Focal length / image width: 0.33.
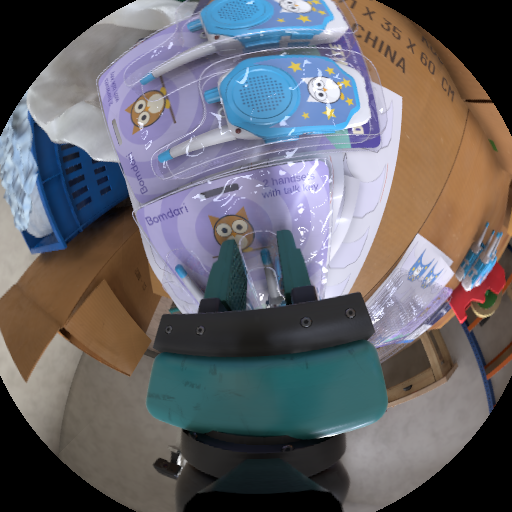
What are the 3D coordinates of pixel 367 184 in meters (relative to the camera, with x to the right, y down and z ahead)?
(0.094, -0.060, 0.113)

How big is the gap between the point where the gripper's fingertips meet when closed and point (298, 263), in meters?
0.05

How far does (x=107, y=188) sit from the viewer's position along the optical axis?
403 mm

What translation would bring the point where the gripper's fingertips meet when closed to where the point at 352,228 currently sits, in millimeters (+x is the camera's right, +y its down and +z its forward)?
(87, -24, 9)

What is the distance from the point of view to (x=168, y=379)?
49 mm

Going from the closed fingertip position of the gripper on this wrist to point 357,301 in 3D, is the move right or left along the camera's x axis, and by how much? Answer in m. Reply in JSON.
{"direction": "right", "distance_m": 0.037}

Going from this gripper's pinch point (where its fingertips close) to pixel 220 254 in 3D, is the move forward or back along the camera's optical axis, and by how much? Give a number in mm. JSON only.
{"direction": "back", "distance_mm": 21}

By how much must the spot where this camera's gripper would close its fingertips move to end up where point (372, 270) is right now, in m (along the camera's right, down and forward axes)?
(0.138, 0.019, 0.042)

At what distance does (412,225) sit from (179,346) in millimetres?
232

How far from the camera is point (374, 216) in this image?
0.429ft

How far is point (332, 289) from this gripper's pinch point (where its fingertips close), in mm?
117

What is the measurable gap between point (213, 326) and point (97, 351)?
432mm

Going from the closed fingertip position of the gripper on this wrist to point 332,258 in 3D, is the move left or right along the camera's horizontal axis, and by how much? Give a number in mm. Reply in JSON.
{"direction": "right", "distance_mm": 75}

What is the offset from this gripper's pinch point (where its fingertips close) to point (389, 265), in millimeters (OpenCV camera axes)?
(164, 14, 36)

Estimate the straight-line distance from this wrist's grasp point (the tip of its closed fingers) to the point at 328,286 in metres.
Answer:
0.11

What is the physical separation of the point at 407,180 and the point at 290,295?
0.16 meters

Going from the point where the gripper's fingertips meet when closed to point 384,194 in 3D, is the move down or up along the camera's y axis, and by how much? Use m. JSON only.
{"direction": "up", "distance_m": 0.054}

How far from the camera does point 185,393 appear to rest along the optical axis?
0.04 m

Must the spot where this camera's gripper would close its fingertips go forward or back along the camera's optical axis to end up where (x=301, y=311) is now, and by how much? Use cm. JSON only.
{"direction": "back", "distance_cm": 6.9}

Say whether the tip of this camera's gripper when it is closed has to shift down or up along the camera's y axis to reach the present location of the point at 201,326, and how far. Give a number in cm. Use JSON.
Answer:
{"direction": "down", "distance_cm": 3.2}
